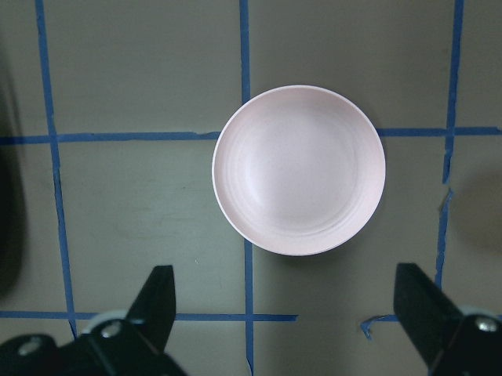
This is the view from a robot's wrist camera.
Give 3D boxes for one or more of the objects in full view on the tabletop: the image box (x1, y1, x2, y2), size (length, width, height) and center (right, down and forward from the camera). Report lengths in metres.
light pink plate: [213, 85, 385, 255]; [0.194, 0.192, 0.024]; [0.054, -0.018, 0.436] m

